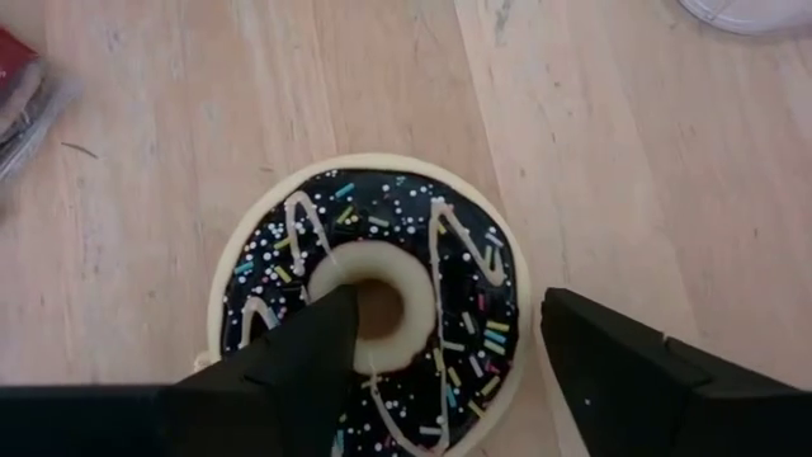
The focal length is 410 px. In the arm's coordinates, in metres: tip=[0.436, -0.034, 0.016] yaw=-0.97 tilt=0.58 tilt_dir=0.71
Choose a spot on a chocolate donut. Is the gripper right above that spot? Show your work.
Chocolate donut: pixel (369, 305)
Spot straight below the gripper: (448, 300)
Gap right in the picture ≈ -0.019 m
Gap up in the picture ≈ -0.001 m
Picture right, in the arm's axes = (cos(yaw), sin(yaw)) = (cos(-0.97), sin(-0.97)) = (0.565, -0.825)
Picture up, in the arm's axes = (-sin(yaw), cos(yaw)) = (0.825, 0.565)
Move = gap right × picture right + gap up × picture up = -0.019 × (0.565, -0.825) + (-0.001) × (0.825, 0.565) = (-0.012, 0.015) m
Target = tip + move = (0.436, -0.034) + (-0.012, 0.015) = (0.424, -0.019) m
Distance to move = √((-0.012)² + 0.015²) = 0.019 m
Lined up (within 0.02 m)? 0.019 < 0.02, so yes
